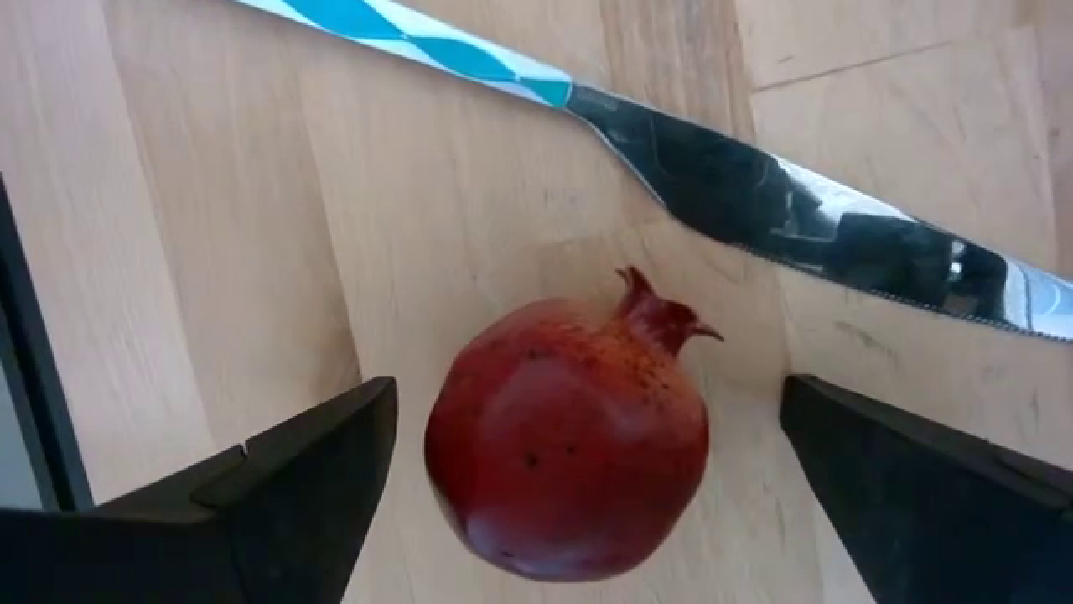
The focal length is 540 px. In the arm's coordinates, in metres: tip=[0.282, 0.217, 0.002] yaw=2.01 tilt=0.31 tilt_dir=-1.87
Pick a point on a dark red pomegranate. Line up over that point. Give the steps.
Dark red pomegranate: pixel (567, 430)
Spot straight below the gripper: (591, 397)
Offset right in the image ≈ 0.001 m
Offset up in the image ≈ 0.005 m, ignoring height (the point only appears below the landing spot because of the viewpoint)
Image right, in the arm's axes = (cos(yaw), sin(yaw)) = (cos(2.01), sin(2.01)) = (-0.425, 0.905)
Image up, in the arm's axes = (-sin(yaw), cos(yaw)) = (-0.905, -0.425)
Move = offset right × image right + offset up × image up = 0.001 × (-0.425, 0.905) + 0.005 × (-0.905, -0.425) = (-0.005, -0.001) m
New position = tip + move = (0.282, 0.217) + (-0.005, -0.001) = (0.277, 0.216) m
Length of the move = √((-0.005)² + (-0.001)²) = 0.005 m
Lined up before the move (within 0.02 m)? 0.005 < 0.02, so yes
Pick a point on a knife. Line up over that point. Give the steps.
Knife: pixel (743, 195)
Spot straight below the gripper: (591, 397)
Offset right in the image ≈ 0.026 m
Offset up in the image ≈ 0.040 m
Image right, in the arm's axes = (cos(yaw), sin(yaw)) = (cos(2.01), sin(2.01)) = (-0.425, 0.905)
Image up, in the arm's axes = (-sin(yaw), cos(yaw)) = (-0.905, -0.425)
Move = offset right × image right + offset up × image up = 0.026 × (-0.425, 0.905) + 0.040 × (-0.905, -0.425) = (-0.047, 0.007) m
New position = tip + move = (0.282, 0.217) + (-0.047, 0.007) = (0.235, 0.224) m
Length of the move = √((-0.047)² + 0.007²) = 0.048 m
Lined up before the move (within 0.02 m)? 0.048 ≥ 0.02, so no
